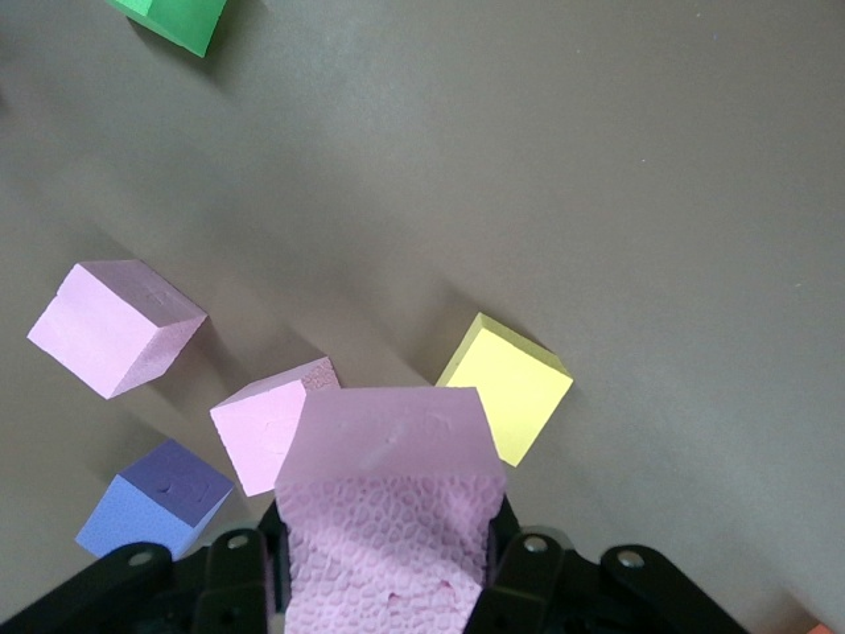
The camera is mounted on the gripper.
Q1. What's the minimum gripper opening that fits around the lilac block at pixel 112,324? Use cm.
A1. I'd estimate 8.5 cm.

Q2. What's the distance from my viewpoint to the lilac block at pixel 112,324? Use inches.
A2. Estimated at 12.0 in.

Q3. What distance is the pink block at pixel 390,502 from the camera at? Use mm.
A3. The camera is 124 mm from the pink block at pixel 390,502.

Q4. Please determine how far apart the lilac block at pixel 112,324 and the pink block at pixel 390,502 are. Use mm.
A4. roughly 259 mm

